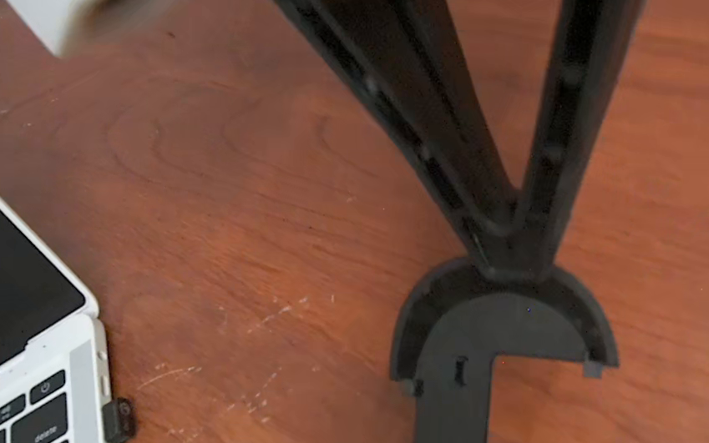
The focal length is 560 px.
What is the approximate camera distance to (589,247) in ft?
0.534

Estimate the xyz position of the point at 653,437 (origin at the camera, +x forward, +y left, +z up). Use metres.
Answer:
(0.130, -0.078, -0.053)

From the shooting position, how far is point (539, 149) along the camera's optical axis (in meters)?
0.095

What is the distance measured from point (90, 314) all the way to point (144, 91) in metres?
0.115

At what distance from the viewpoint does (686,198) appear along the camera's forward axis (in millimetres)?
154

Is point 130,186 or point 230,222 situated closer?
point 230,222

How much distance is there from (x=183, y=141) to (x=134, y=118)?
0.040 m

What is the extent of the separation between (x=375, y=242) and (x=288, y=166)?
5.8cm

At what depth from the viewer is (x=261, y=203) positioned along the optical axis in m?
0.242

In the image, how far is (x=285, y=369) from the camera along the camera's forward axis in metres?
0.200

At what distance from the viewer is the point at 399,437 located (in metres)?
0.167

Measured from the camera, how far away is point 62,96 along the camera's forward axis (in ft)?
1.153

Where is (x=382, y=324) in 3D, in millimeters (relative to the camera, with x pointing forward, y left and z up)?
(188, -10, -33)

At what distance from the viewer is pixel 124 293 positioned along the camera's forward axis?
0.847ft

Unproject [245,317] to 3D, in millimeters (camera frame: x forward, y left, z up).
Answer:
(219, 37, -34)

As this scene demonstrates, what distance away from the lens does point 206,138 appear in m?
0.277

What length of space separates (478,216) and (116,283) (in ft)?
0.638
